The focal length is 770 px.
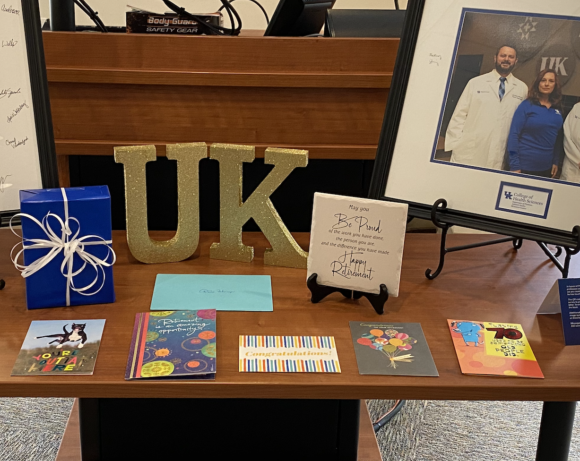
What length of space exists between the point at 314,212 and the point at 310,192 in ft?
1.69

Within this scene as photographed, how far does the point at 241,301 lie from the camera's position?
48.4 inches

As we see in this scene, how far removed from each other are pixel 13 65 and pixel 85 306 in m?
0.41

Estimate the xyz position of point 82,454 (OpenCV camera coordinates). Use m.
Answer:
(-0.45, 0.49, 1.62)

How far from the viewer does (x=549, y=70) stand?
1.23 metres

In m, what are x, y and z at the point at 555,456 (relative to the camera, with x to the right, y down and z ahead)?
(0.51, 0.44, 1.52)

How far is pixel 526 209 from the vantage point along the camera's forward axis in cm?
127

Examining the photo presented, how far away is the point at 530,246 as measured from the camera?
4.98 feet

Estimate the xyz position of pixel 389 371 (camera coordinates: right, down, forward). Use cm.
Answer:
(13, 19, 107)

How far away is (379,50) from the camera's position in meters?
1.49

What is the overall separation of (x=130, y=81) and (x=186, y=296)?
469 millimetres

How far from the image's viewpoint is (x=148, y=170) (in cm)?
164

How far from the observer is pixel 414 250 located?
1.48m

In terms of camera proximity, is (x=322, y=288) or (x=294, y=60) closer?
(x=322, y=288)

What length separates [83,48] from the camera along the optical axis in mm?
1430

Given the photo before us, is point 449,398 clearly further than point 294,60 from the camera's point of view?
No

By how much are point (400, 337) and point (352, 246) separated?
6.3 inches

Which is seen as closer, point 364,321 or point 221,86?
point 364,321

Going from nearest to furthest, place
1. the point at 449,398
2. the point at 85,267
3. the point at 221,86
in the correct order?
the point at 449,398
the point at 85,267
the point at 221,86

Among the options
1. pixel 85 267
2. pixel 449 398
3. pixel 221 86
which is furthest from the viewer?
pixel 221 86

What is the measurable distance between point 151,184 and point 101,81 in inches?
11.1

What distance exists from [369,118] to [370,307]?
45cm

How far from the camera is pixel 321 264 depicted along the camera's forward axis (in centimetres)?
124
